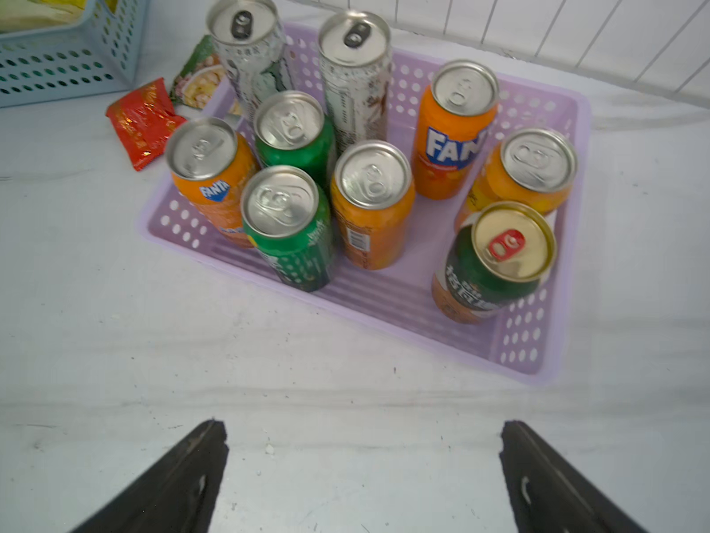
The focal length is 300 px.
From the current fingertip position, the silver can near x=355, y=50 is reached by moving 9 mm left, 122 mm up and 194 mm forward.
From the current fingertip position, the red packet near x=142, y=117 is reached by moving 278 mm left, 77 mm up and 341 mm forward.
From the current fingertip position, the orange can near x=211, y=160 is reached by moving 118 mm left, 54 mm up and 171 mm forward.
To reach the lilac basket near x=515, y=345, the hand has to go right.
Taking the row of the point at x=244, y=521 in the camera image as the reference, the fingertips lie above it.
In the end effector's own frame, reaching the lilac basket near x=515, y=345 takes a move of 126 mm right, 81 mm down and 137 mm forward.
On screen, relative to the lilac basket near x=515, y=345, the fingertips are lower.
